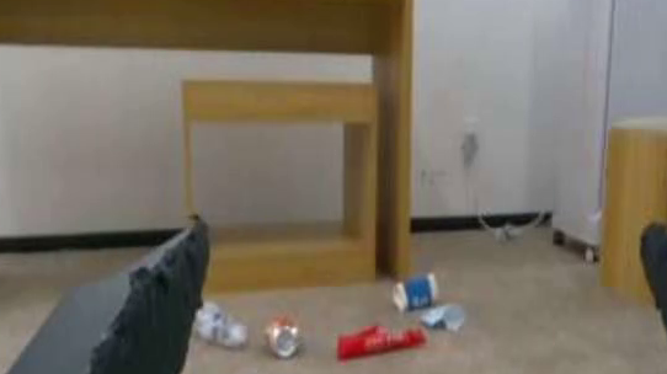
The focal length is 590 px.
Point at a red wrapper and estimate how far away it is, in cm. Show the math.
Location: (369, 341)
Opposite edges: (337, 347), (424, 331)
Size in the image = √((424 − 337)² + (347 − 331)²) = 88 px
True size ≈ 21.8 cm
Distance = focal length × true size / size in the image = 590 × 21.8 / 88 = 146.2 cm
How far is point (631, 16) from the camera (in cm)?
204.3
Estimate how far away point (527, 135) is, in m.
2.63
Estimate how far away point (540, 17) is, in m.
2.58
